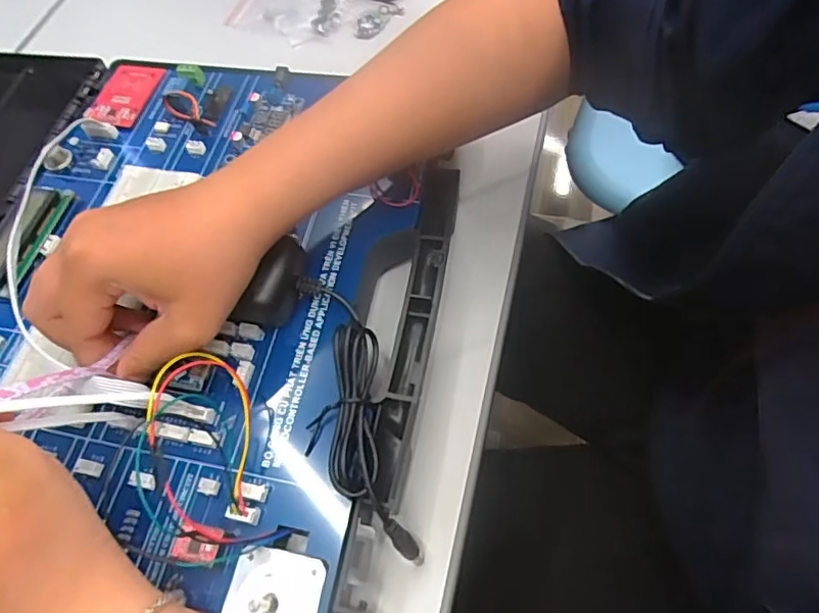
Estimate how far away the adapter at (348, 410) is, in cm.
28.9
